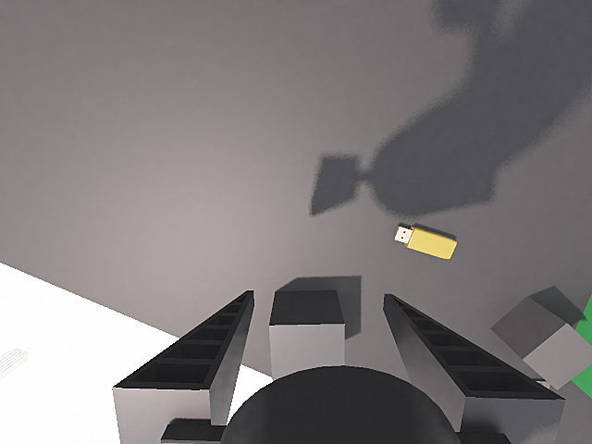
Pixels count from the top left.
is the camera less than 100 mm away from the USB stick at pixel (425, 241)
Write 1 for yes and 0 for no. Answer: 0
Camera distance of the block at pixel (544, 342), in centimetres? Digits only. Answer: 24.4
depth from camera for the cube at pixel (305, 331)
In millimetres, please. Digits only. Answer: 231
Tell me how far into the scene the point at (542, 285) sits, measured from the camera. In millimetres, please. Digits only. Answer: 280
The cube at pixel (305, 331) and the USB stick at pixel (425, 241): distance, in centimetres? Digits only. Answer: 12.5
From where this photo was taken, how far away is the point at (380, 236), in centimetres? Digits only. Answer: 27.1
